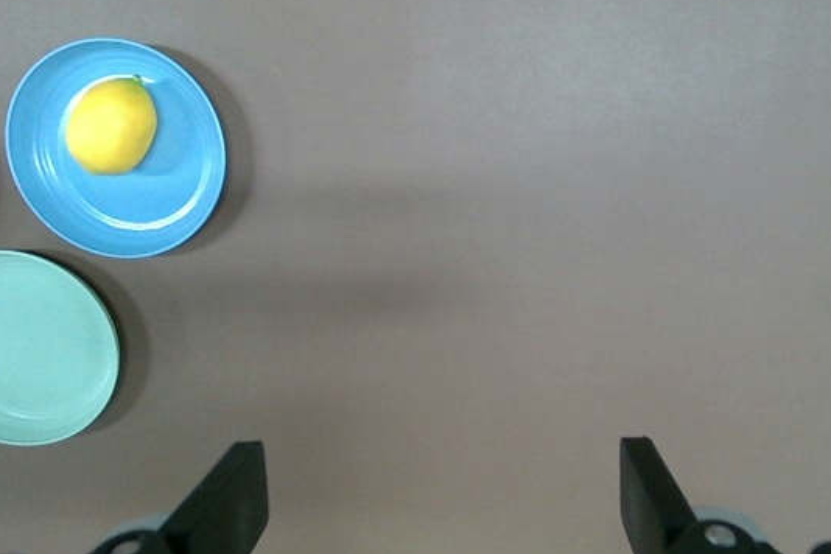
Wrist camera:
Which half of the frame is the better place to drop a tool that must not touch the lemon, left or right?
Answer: Right
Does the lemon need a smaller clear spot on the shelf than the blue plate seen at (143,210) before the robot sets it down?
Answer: Yes
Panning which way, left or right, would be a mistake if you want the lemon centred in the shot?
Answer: Right
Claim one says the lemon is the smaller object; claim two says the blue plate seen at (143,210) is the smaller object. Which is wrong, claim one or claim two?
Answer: Claim two
